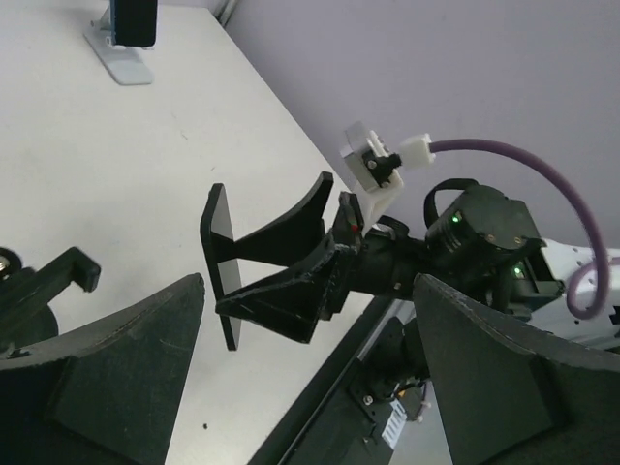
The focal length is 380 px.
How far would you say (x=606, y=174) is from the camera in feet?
2.059

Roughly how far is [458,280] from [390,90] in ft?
1.823

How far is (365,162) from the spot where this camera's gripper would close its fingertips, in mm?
139

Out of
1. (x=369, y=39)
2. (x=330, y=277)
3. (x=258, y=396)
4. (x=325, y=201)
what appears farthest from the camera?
(x=369, y=39)

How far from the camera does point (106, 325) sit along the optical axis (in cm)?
9.3

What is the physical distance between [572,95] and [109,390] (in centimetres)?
74.8

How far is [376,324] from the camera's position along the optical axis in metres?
0.683

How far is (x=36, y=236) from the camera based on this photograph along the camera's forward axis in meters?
0.408

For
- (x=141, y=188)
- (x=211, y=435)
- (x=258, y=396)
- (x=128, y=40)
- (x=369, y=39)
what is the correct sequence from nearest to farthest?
(x=211, y=435), (x=258, y=396), (x=141, y=188), (x=128, y=40), (x=369, y=39)

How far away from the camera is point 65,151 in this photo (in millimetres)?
472

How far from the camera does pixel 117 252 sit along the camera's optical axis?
0.455 metres

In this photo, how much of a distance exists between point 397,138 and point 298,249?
0.501m

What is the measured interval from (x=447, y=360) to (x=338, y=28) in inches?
30.68

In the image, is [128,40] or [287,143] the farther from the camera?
[287,143]

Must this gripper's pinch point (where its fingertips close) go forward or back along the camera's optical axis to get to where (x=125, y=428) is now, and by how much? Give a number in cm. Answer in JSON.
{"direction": "back", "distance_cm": 6.1}

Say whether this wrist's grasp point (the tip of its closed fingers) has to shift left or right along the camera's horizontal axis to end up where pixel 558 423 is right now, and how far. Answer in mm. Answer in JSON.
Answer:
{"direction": "right", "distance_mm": 42}

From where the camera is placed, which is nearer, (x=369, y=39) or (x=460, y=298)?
(x=460, y=298)

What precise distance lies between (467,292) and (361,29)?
0.611 metres

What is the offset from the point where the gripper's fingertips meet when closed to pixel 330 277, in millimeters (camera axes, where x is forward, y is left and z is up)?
(123, -15, -11)

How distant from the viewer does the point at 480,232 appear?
0.263 m

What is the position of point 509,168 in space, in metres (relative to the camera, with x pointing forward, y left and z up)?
(0.697, -0.363, 0.130)

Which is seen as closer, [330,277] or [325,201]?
[330,277]

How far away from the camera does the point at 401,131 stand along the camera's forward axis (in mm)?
767

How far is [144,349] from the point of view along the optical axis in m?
0.098

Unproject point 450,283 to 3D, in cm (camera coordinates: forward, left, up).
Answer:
(30.1, -11.0, -3.6)

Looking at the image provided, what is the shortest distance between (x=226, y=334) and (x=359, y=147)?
19.4 cm

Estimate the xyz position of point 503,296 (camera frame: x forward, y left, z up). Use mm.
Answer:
(308, -155, -48)
